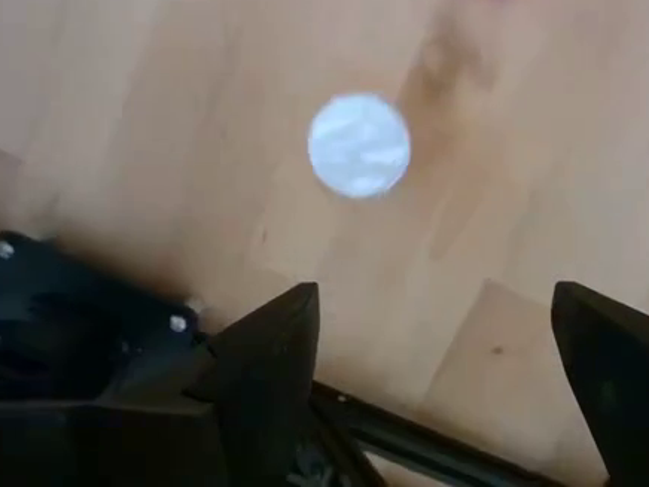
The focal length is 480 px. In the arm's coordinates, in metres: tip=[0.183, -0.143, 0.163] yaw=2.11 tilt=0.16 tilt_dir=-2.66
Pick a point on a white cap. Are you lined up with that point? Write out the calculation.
White cap: at (359, 145)
Going straight down, the gripper lands at: (404, 200)
Gap right in the image ≈ -0.022 m
Gap up in the image ≈ 0.034 m
Image right, in the arm's axes = (cos(yaw), sin(yaw)) = (cos(2.11), sin(2.11)) = (-0.513, 0.858)
Image up, in the arm's axes = (-sin(yaw), cos(yaw)) = (-0.858, -0.513)
Move = gap right · image right + gap up · image up = -0.022 · (-0.513, 0.858) + 0.034 · (-0.858, -0.513) = (-0.018, -0.036) m
Target = tip + move = (0.183, -0.143) + (-0.018, -0.036) = (0.165, -0.179) m
Distance to move = √((-0.018)² + (-0.036)²) = 0.040 m
Lined up (within 0.02 m)? 0.040 ≥ 0.02, so no
